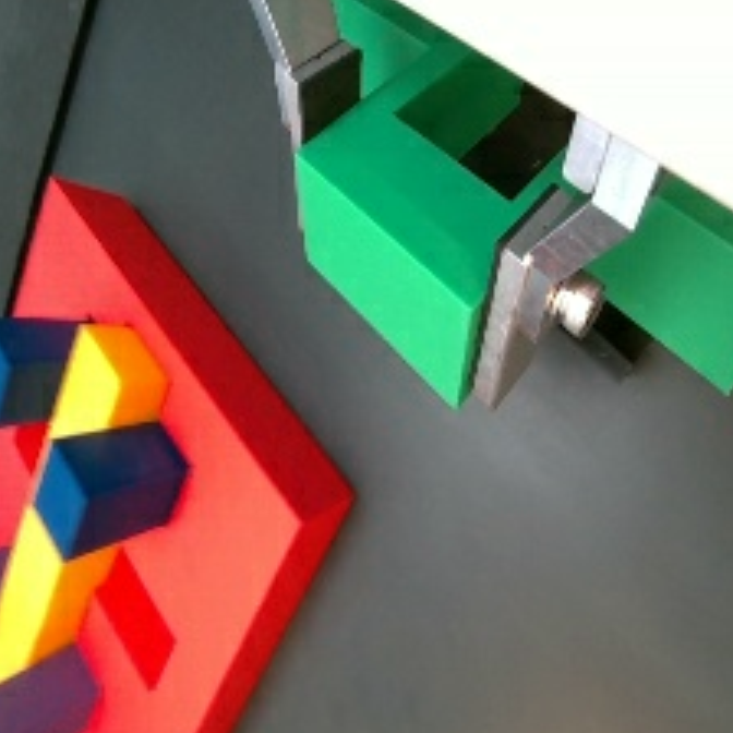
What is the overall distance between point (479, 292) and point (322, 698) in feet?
0.775

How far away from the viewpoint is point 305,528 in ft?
0.786

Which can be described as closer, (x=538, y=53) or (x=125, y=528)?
(x=538, y=53)

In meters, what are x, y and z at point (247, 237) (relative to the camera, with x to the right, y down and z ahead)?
(-0.072, -0.058, 0.312)

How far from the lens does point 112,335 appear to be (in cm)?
26.9

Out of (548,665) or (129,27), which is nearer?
(548,665)

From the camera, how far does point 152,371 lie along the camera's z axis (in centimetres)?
26.7

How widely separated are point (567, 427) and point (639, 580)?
0.057 metres

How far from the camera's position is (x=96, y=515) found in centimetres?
22.7

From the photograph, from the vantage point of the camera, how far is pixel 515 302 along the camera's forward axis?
115 mm

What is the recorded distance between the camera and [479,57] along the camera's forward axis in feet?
0.591

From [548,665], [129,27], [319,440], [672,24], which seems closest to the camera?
[672,24]

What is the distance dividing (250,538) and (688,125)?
224mm

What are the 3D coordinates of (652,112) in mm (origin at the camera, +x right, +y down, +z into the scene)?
(36, -24, 64)

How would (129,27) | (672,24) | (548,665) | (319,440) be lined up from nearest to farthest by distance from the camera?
(672,24), (548,665), (319,440), (129,27)

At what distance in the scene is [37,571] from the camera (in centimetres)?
28.5

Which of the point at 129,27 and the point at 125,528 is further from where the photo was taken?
the point at 129,27

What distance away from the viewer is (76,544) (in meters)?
0.226

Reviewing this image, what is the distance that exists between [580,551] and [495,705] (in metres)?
0.073

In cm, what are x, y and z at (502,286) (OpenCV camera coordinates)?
(3.1, -1.4, 11.6)

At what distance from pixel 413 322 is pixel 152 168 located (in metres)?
0.277

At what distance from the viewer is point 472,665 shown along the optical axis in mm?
249

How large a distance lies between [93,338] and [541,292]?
228 mm
